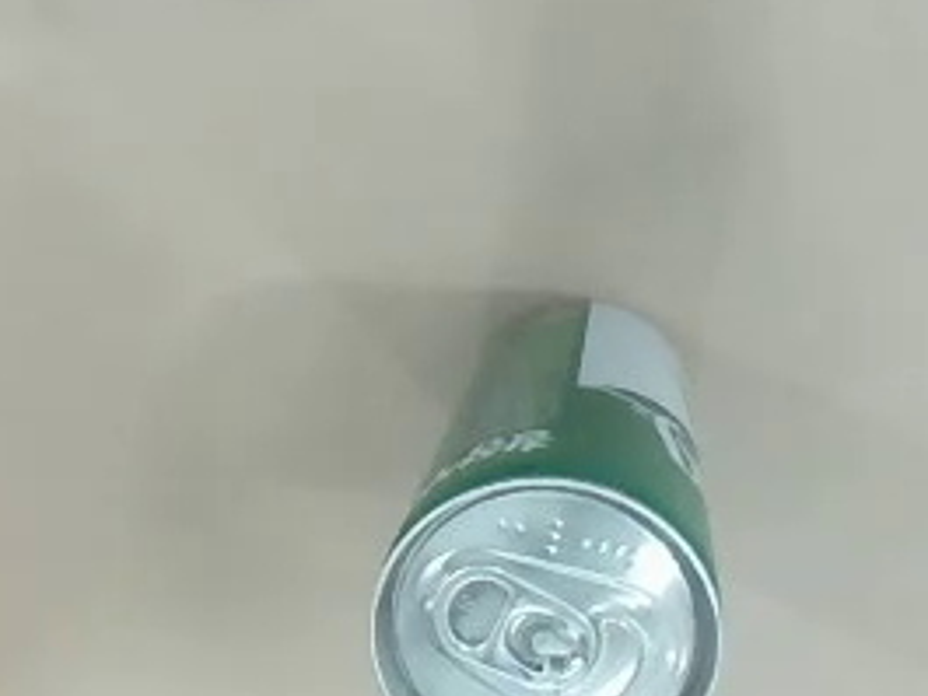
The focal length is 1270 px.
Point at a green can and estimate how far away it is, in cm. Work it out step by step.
Position in the image: (544, 638)
Opposite edges: (393, 547), (712, 547)
Size in pixels = 712 - 393 = 319 px
True size ≈ 4.5 cm
Depth = focal length * true size / size in pixels = 1270 * 4.5 / 319 = 17.9 cm
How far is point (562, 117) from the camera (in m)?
0.28
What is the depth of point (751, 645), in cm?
32.0
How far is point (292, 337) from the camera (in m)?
0.30
